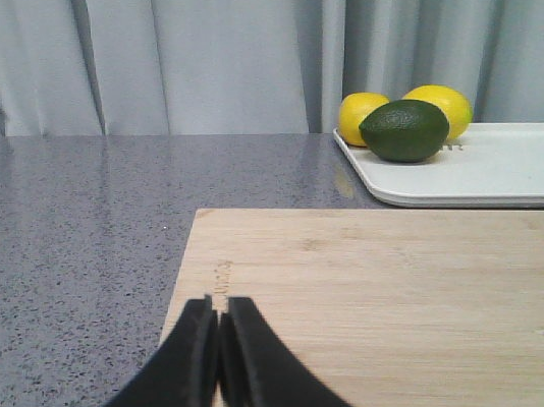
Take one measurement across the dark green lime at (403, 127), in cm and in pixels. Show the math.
Physical span ≈ 6.3 cm
Opposite edges: (403, 100), (403, 162)
Span in pixels = 162 - 100 = 62 px
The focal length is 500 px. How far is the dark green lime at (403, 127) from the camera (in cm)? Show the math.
Depth = focal length · physical span / span in pixels = 500 · 6.3 / 62 = 50.8 cm
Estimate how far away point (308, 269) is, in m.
0.295
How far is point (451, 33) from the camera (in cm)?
65.5
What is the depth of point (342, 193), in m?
0.458
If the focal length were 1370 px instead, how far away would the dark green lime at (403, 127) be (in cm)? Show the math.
Depth = focal length · physical span / span in pixels = 1370 · 6.3 / 62 = 139.2 cm
